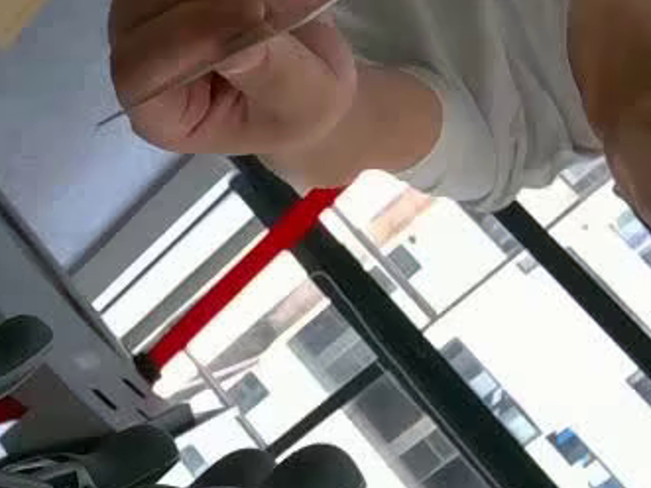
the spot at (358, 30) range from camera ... 897 millimeters
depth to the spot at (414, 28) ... 869 millimeters
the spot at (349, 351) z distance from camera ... 3797 millimeters
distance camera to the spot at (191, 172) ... 3578 millimeters
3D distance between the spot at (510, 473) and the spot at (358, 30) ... 2920 millimeters
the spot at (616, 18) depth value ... 803 millimeters
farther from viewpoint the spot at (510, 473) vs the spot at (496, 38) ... the spot at (510, 473)
